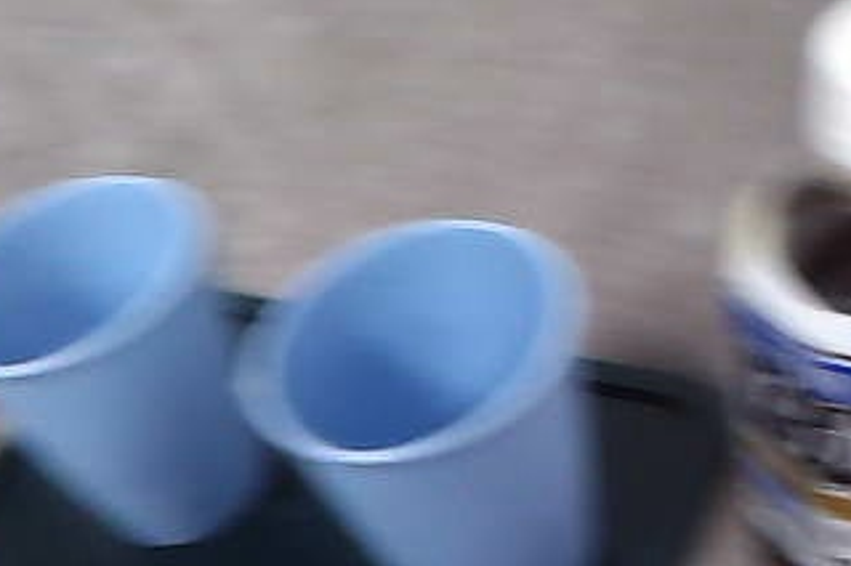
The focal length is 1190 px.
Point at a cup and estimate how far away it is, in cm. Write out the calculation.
Position in the image: (75, 314)
Opposite edges: (42, 189), (118, 532)
Size in the image = sqrt((118 - 42)**2 + (532 - 189)**2) = 351 px
Real size ~ 11.6 cm
Distance = focal length * real size / size in the image = 1190 * 11.6 / 351 = 39.3 cm
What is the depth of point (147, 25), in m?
0.676
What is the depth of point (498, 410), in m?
0.278
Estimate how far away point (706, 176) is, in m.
0.484
